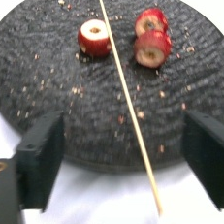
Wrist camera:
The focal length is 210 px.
Input: From the surface at (127, 88), how far is the plate at (42, 94)?
Output: Close to 2.6 inches.
Input: I'm trying to tell which is farther from the camera, the skewer at (128, 105) or the surface at (168, 163).
Output: That would be the skewer at (128, 105).
Input: Is the surface at (138, 147) nearer the camera than the surface at (127, 88), or is it the reverse?
Output: The surface at (138, 147) is the nearer one.
